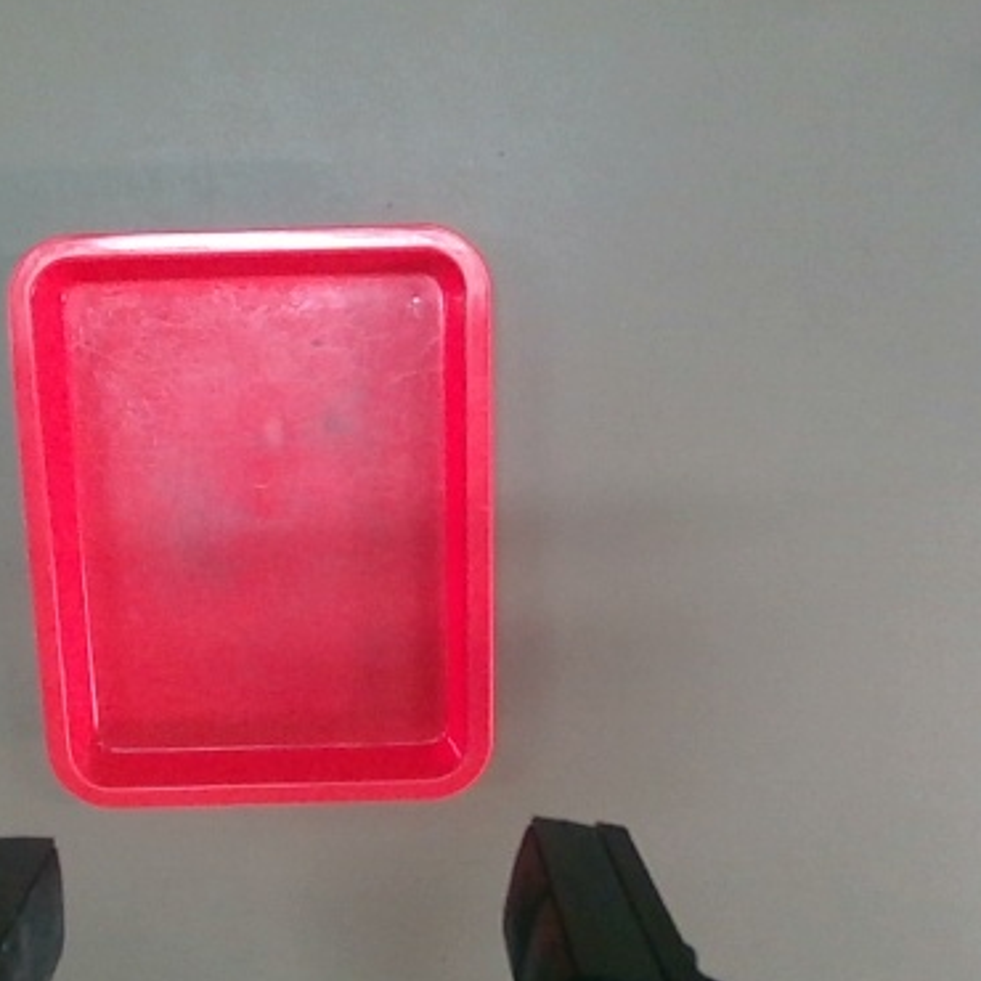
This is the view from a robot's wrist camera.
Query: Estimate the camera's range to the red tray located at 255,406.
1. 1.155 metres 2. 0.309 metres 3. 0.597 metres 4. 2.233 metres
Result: 3
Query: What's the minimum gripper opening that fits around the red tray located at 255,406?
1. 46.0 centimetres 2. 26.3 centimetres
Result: 2
